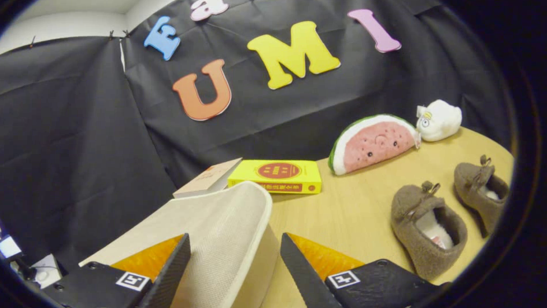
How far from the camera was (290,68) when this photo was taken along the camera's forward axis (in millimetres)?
759

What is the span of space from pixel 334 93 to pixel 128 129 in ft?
3.599

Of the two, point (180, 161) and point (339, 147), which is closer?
point (339, 147)

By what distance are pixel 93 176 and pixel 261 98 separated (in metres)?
0.948

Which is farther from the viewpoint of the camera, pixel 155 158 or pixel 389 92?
pixel 155 158

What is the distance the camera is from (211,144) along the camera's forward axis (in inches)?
36.38

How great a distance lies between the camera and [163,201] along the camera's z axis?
2.999 feet

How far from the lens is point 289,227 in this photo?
15.55 inches

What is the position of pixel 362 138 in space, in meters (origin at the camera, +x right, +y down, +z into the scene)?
(0.265, -0.051, 0.500)

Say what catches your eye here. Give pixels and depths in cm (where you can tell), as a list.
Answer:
- white plush (439, 120)
- yellow book (277, 175): 53.2 cm
- watermelon plush (373, 143): 49.0 cm
- cream storage box (224, 253)
- wooden table (345, 213): 37.0 cm

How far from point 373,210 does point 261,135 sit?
64.7 cm

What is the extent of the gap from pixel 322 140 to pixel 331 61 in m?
0.424

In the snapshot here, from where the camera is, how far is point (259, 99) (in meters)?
0.826

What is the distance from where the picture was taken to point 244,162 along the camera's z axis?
2.091ft

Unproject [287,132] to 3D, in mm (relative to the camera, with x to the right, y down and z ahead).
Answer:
(64, -110, 849)

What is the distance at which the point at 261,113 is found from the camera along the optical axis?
845 millimetres

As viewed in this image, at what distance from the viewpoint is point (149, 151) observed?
90.7 centimetres
